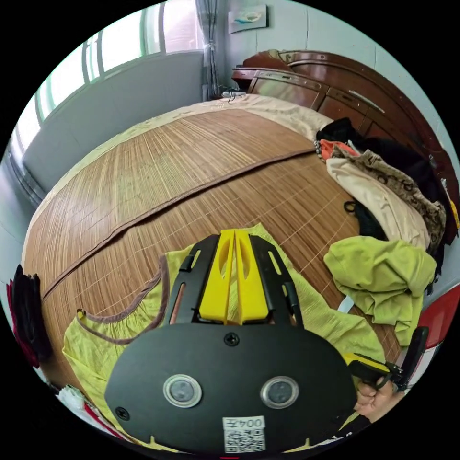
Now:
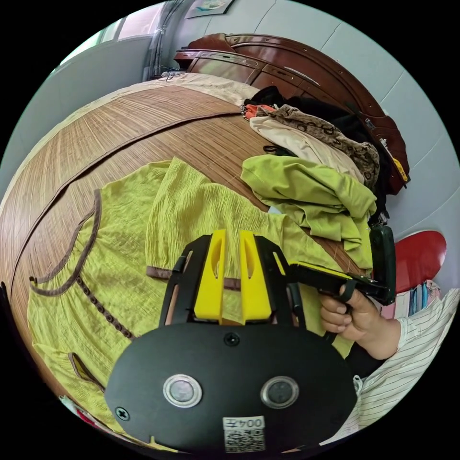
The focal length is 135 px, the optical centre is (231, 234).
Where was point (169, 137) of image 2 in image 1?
[246, 189]
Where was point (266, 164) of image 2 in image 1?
[357, 256]
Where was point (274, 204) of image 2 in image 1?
[350, 293]
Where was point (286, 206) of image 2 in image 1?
[360, 294]
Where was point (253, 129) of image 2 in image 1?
[331, 176]
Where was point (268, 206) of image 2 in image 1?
[344, 295]
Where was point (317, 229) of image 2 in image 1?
[380, 317]
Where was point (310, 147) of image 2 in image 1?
[389, 206]
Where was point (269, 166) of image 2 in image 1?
[359, 258]
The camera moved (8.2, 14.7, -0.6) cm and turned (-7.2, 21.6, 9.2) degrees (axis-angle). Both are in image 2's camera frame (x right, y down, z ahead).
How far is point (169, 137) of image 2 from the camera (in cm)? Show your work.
In image 1: (246, 189)
Lens distortion: too large to triangulate
Estimated depth ≈ 35.2 cm
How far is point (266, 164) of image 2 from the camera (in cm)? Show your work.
In image 1: (357, 256)
Lens distortion: too large to triangulate
Estimated depth ≈ 29.5 cm
